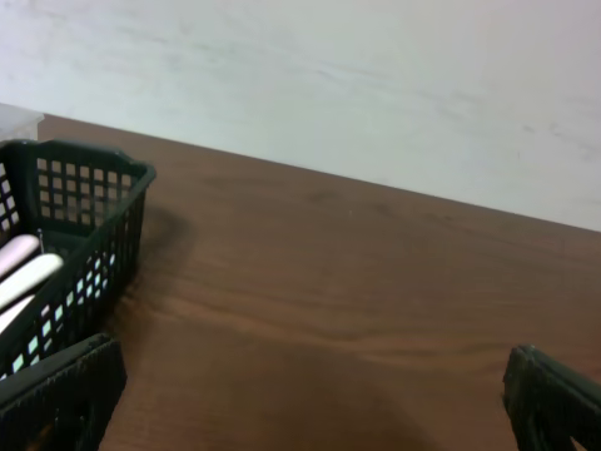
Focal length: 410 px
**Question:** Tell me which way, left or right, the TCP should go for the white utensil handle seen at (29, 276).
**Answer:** left

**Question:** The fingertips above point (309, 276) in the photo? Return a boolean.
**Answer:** false

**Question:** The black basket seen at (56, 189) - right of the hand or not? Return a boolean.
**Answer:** false

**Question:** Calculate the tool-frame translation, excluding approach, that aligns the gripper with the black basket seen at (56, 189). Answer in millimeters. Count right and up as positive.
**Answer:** [-226, -49]

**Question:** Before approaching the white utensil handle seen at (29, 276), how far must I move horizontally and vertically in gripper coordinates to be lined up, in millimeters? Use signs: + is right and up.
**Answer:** [-219, -95]

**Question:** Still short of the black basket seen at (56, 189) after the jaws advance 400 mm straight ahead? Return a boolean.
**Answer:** false

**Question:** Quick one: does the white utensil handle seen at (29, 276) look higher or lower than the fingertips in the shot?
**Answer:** higher

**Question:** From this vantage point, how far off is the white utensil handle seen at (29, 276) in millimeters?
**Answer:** 311

